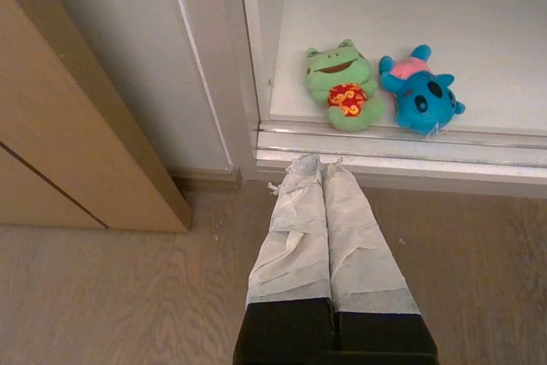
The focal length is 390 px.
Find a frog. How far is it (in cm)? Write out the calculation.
Position in the image: (340, 82)
Endpoints: (327, 50), (360, 130)
Size in pixels = sqrt((360 - 327)**2 + (130 - 50)**2) = 87 px
Physical size ~ 16.8 cm
Distance = focal length * physical size / size in pixels = 390 * 16.8 / 87 = 75.3 cm
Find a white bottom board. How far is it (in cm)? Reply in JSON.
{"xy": [520, 27], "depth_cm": 86.4}
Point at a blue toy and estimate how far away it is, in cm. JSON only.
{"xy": [427, 108], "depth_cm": 68.1}
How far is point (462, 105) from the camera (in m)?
0.728
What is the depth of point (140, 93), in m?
0.529
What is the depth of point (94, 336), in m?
0.685
